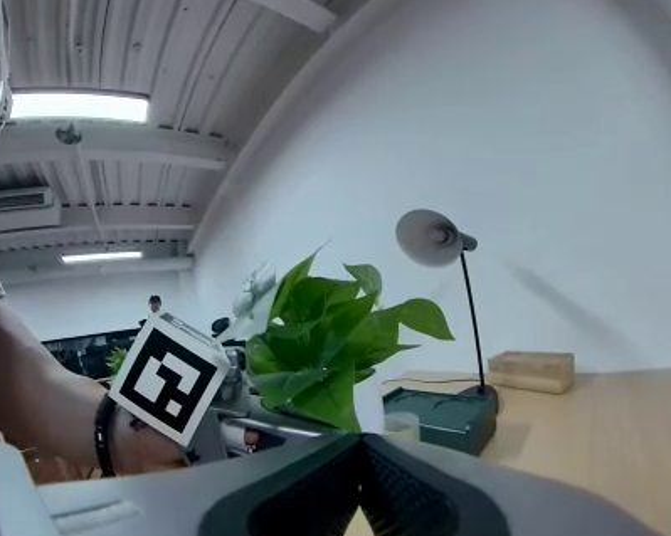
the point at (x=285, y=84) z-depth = 165.2 cm
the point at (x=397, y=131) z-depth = 105.2 cm
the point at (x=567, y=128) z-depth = 55.6 cm
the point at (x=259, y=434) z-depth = 15.0 cm
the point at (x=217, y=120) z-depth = 225.3 cm
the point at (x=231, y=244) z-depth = 264.3 cm
